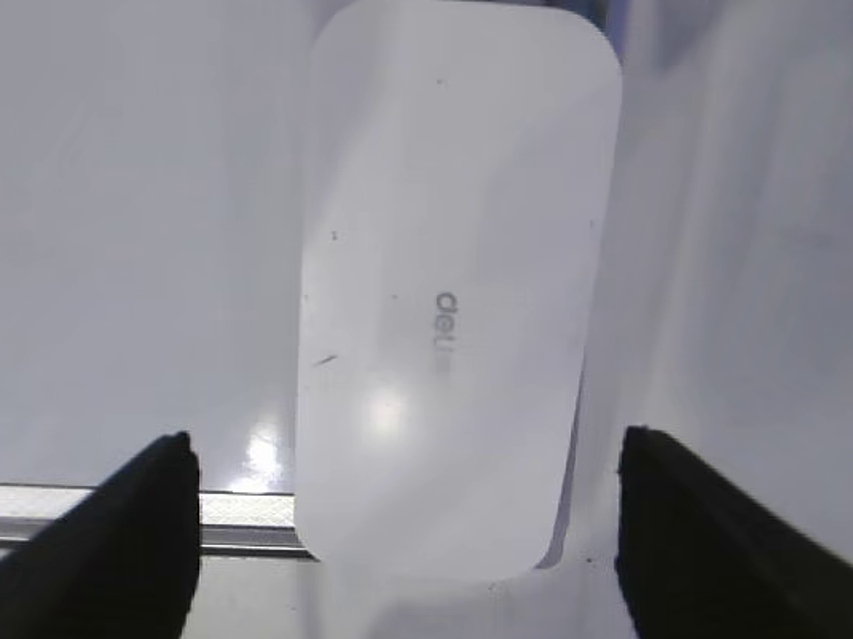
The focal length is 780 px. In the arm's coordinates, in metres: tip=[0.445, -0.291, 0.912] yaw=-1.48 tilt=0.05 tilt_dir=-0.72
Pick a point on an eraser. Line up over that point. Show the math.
Eraser: pixel (452, 282)
Where the gripper would land: (395, 345)
Offset right in the picture ≈ 0.011 m
Offset up in the picture ≈ 0.014 m
Picture right, in the arm's axes = (cos(yaw), sin(yaw)) = (cos(-1.48), sin(-1.48)) = (0.091, -0.996)
Picture up, in the arm's axes = (-sin(yaw), cos(yaw)) = (0.996, 0.091)
Move = offset right × picture right + offset up × picture up = 0.011 × (0.091, -0.996) + 0.014 × (0.996, 0.091) = (0.015, -0.010) m
Target = tip + move = (0.445, -0.291) + (0.015, -0.010) = (0.460, -0.301) m
Length of the move = √(0.015² + (-0.010)²) = 0.018 m
Lined up before the move (within 0.02 m)? 0.018 < 0.02, so yes
